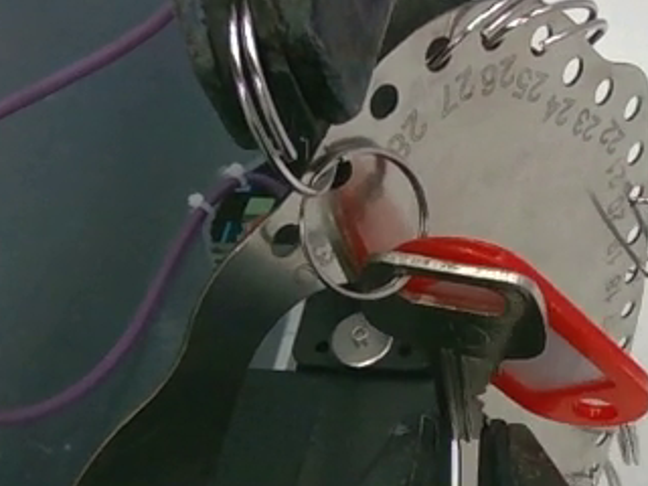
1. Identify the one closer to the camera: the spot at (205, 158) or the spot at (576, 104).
The spot at (576, 104)
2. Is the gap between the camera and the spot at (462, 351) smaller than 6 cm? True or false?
False
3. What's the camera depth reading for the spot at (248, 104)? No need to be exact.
Around 9 cm
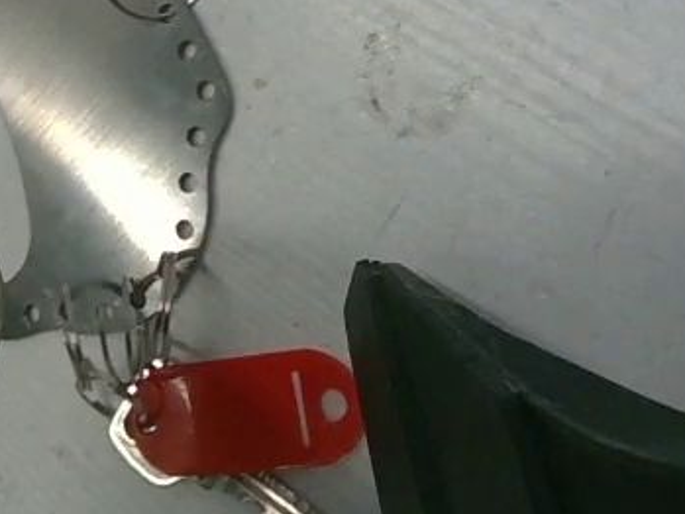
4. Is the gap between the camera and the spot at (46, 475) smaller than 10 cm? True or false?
False
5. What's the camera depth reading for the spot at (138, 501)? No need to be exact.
Around 18 cm
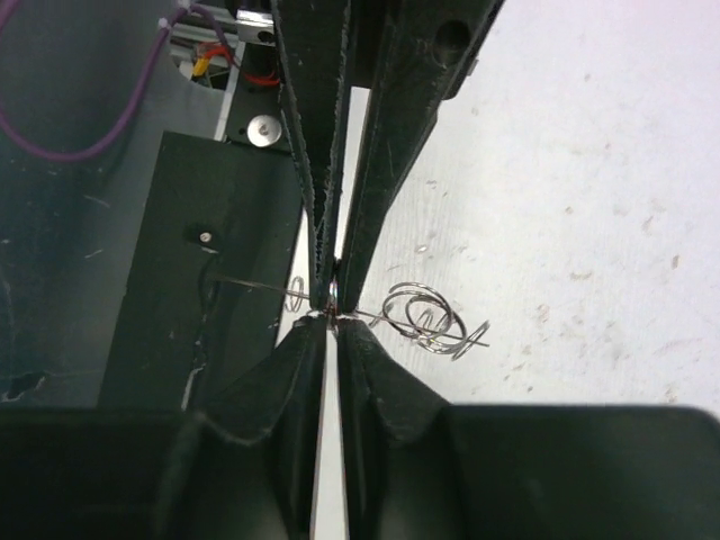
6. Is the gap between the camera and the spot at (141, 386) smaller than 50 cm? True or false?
True
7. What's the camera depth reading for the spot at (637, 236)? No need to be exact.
Around 46 cm
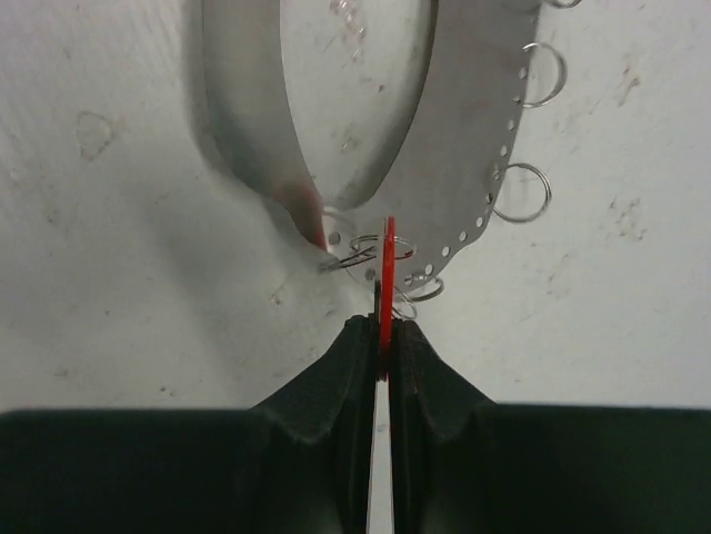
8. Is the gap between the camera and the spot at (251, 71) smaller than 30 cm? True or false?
True
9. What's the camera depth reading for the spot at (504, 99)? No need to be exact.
Around 18 cm
